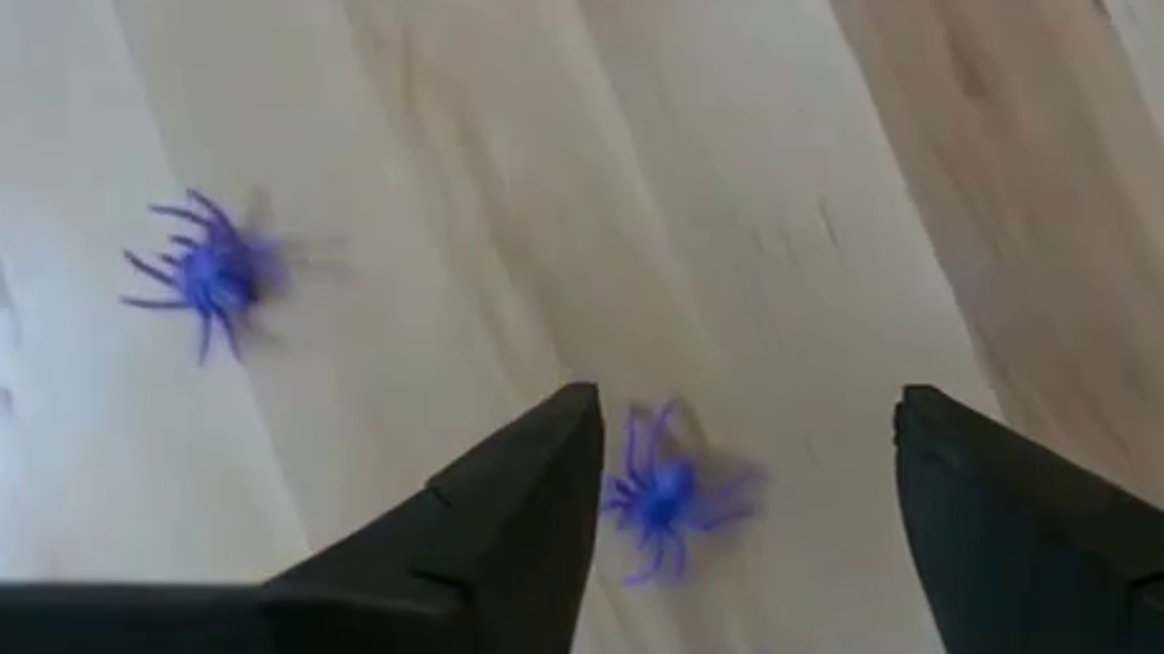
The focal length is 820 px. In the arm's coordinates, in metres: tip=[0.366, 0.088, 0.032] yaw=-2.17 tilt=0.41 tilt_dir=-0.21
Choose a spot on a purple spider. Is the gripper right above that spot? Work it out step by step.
Purple spider: at (225, 266)
Where the gripper would land: (775, 396)
Error right in the picture ≈ -0.110 m
Error up in the picture ≈ 0.026 m
Picture right, in the arm's axes = (cos(yaw), sin(yaw)) = (cos(-2.17), sin(-2.17)) = (-0.564, -0.826)
Picture up, in the arm's axes = (-sin(yaw), cos(yaw)) = (0.826, -0.564)
Move = error right * picture right + error up * picture up = -0.110 * (-0.564, -0.826) + 0.026 * (0.826, -0.564) = (0.084, 0.076) m
New position = tip + move = (0.366, 0.088) + (0.084, 0.076) = (0.450, 0.164) m
Length of the move = sqrt(0.084^2 + 0.076^2) = 0.113 m
Lined up (within 0.02 m)? 0.113 >= 0.02, so no
